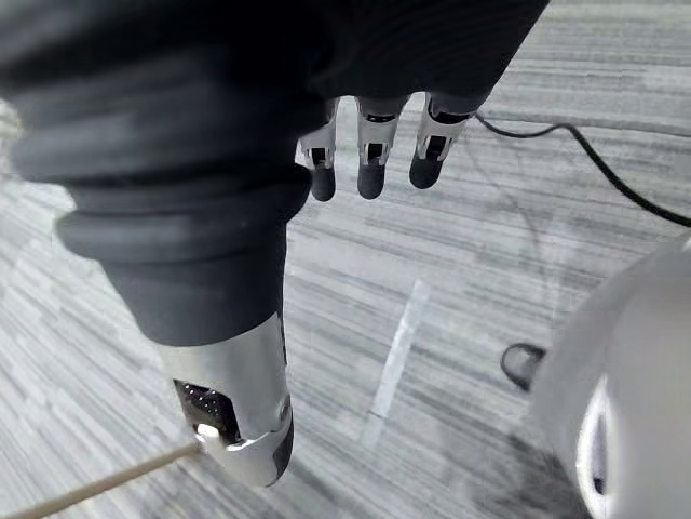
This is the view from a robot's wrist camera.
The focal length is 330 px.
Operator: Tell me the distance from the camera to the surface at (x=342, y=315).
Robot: ~66.4 centimeters
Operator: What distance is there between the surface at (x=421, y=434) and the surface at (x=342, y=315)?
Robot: ~25.4 centimeters
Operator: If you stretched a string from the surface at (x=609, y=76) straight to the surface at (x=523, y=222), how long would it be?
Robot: ~27.5 centimeters
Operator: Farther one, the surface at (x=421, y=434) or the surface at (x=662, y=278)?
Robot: the surface at (x=421, y=434)
